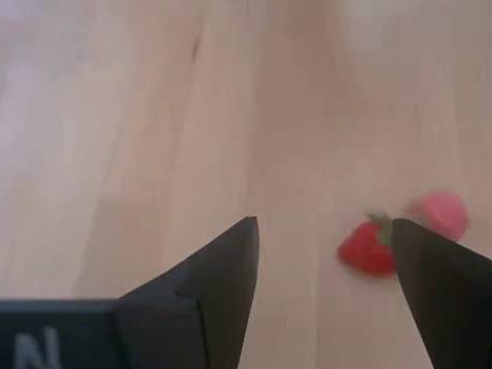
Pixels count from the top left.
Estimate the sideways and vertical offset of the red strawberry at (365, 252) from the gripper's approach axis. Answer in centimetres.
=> 3.2 centimetres right / 4.4 centimetres down.
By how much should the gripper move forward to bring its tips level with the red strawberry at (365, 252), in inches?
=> Roughly 2.5 inches.
